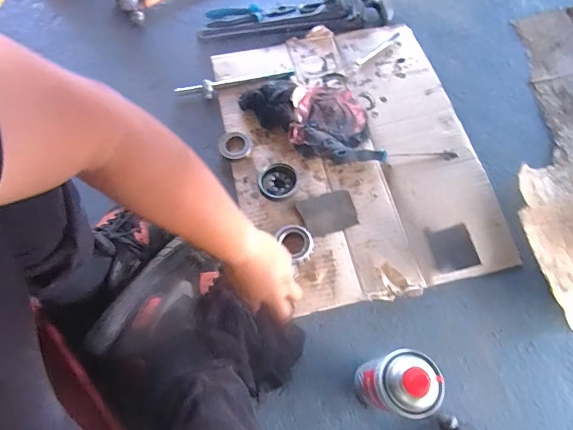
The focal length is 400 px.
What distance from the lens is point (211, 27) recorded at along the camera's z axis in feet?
2.842

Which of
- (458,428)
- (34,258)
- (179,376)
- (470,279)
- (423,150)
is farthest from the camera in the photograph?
(423,150)

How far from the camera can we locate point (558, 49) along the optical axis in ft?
2.775

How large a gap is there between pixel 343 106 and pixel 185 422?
23.12 inches

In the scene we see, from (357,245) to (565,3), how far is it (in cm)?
76.9

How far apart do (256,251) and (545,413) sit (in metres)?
0.477

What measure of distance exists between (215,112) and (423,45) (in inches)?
18.46

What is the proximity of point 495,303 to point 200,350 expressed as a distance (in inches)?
18.26

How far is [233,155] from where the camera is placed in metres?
0.734

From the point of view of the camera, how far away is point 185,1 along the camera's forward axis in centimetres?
93.0

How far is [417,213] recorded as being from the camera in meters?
0.699

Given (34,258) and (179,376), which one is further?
(179,376)

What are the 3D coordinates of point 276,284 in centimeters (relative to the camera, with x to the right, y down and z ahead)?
(-1.4, 9.2, 52.6)

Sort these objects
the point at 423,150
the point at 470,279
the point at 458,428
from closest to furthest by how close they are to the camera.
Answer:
the point at 458,428
the point at 470,279
the point at 423,150

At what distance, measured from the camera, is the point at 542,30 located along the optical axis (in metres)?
0.869

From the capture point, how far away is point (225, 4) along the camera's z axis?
2.987 ft

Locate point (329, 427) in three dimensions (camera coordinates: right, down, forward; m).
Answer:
(0.061, 0.305, 0.580)

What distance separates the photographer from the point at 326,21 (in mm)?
863

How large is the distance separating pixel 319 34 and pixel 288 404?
725 millimetres

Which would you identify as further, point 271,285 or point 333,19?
point 333,19

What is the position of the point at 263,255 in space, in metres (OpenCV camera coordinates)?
(-0.029, 0.052, 0.508)

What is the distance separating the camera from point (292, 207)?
70.7 centimetres
